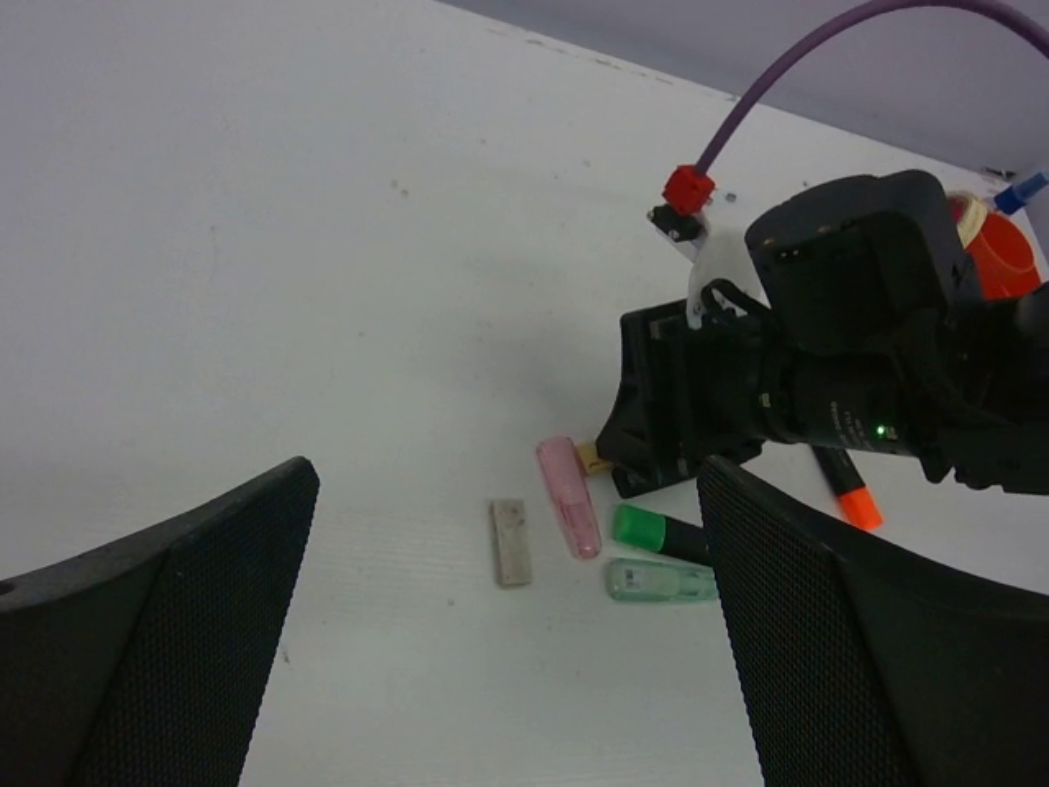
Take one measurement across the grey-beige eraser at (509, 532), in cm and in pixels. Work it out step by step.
True span ~ 5.4 cm
Edges: (507, 501), (515, 585)
Span in the image = sqrt((515 - 507)**2 + (585 - 501)**2) = 84 px
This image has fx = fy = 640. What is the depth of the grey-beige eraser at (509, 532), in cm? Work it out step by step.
Depth = focal length * true span / span in the image = 640 * 5.4 / 84 = 41.1 cm
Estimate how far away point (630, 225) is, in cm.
57.0
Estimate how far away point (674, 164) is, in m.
0.625
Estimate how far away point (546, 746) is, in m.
0.374
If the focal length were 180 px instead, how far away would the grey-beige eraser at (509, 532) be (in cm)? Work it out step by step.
Depth = focal length * true span / span in the image = 180 * 5.4 / 84 = 11.6 cm
